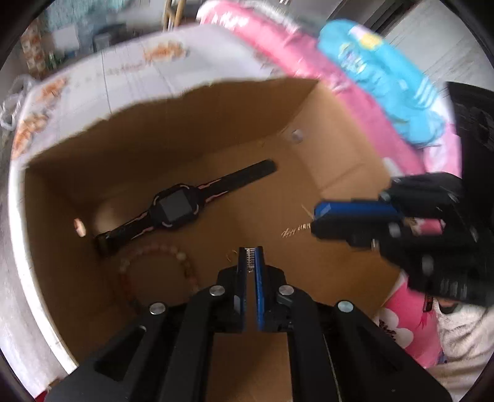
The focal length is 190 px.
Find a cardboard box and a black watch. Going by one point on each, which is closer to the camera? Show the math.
Cardboard box: pixel (100, 177), depth ≈ 13.3 cm
Black watch: pixel (179, 204), depth ≈ 18.0 cm
Depths: 13.3 < 18.0
Closer: cardboard box
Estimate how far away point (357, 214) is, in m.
0.086
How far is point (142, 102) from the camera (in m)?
0.099
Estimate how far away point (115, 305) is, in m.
0.128
